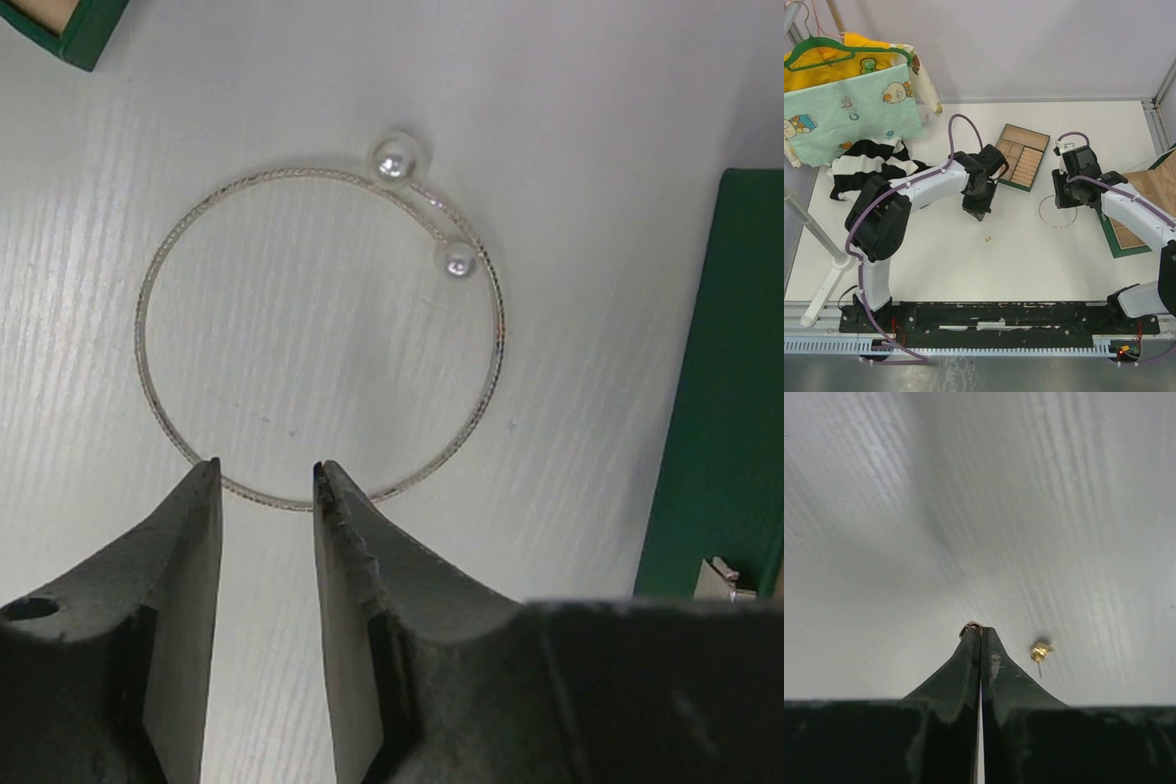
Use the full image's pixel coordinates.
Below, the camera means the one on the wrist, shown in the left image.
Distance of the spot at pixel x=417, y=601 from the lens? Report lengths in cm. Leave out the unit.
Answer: 7.7
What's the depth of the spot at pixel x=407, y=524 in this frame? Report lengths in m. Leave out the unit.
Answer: 0.237
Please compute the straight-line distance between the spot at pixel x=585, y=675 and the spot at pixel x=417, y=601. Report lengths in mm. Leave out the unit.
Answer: 45
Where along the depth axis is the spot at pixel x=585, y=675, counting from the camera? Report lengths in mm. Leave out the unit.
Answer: 34
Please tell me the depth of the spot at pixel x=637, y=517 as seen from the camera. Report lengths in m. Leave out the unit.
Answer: 0.244
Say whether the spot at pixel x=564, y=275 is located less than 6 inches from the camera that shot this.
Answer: no
